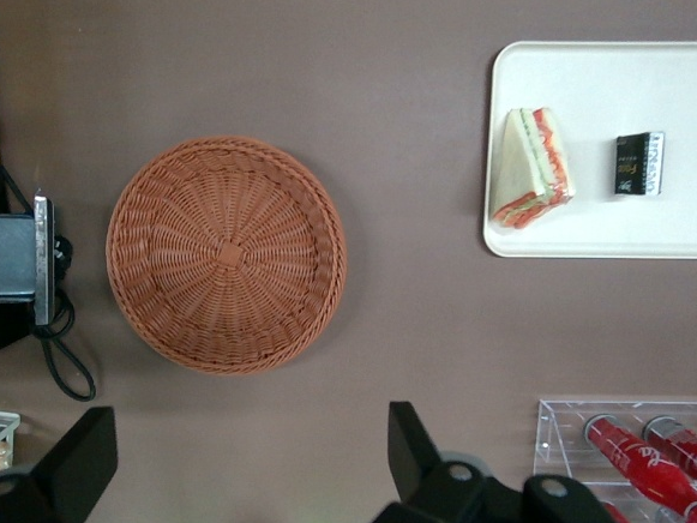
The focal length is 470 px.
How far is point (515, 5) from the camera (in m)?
0.56
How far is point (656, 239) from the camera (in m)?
0.60
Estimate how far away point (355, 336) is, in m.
0.63
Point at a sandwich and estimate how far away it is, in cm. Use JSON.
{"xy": [533, 167], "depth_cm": 51.1}
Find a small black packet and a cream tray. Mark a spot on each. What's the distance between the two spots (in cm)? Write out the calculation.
Small black packet: at (640, 162), depth ≈ 54.6 cm
Cream tray: at (601, 91), depth ≈ 57.7 cm
Difference in the image plane ≈ 9.8 cm
Depth difference = 57.7 − 54.6 = 3.1 cm
Straight-line distance = √(difference in the image plane² + depth difference²) = √(9.8² + 3.1²) = 10.3 cm
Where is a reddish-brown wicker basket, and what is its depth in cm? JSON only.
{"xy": [227, 253], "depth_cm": 60.4}
